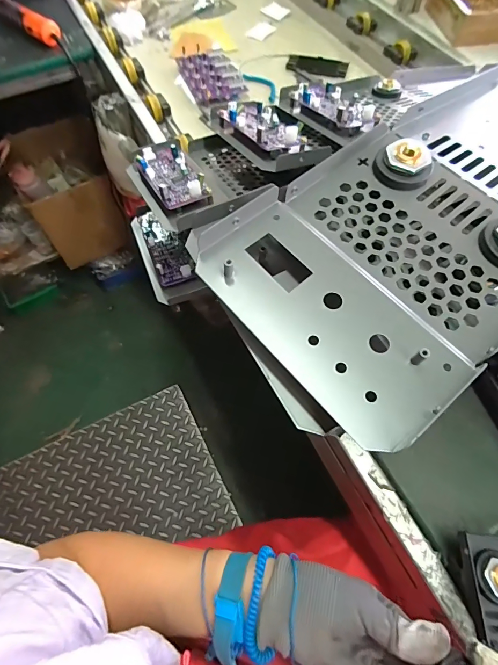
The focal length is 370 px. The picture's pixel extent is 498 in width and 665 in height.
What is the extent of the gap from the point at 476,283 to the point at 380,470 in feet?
0.75

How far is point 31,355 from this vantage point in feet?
4.17

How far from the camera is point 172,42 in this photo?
0.91 meters

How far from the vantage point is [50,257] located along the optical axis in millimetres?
1316

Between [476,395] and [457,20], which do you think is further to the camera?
[457,20]

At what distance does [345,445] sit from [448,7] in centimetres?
92.9

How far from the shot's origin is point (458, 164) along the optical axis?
25.9 cm

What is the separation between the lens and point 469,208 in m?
0.24

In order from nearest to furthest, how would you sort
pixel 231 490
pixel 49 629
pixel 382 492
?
pixel 49 629, pixel 382 492, pixel 231 490

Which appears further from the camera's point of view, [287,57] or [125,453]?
[125,453]

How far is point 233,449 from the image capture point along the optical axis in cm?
108.1

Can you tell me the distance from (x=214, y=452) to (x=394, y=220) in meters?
0.98

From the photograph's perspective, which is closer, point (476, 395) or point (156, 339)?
point (476, 395)

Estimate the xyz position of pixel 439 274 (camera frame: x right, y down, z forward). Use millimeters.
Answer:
(114, -35, 221)

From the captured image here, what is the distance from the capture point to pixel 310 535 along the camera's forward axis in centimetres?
48.3

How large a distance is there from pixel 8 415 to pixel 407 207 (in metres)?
1.34

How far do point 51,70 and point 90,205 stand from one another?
375 millimetres

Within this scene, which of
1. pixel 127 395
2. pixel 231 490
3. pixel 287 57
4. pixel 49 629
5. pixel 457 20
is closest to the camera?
pixel 49 629

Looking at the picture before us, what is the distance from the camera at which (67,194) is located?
106.9 cm

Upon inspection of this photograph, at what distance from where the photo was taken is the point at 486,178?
0.836 feet

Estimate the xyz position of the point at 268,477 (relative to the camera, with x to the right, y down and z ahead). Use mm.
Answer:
(52, 396, 1002)

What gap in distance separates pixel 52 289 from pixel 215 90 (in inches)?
35.62

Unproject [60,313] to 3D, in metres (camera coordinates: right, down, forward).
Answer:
(-0.675, -0.066, 1.315)
